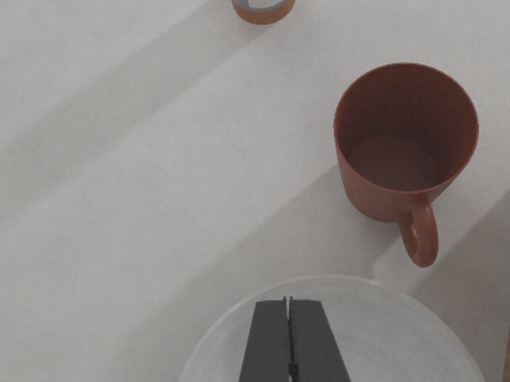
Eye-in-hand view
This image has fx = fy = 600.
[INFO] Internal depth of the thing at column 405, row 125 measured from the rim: 7.2 cm
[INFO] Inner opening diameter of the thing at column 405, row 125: 6.8 cm
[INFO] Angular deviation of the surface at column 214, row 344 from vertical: 40°
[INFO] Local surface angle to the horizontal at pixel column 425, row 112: 85°
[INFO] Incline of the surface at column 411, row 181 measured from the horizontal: 0°
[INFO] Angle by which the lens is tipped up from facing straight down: 20°
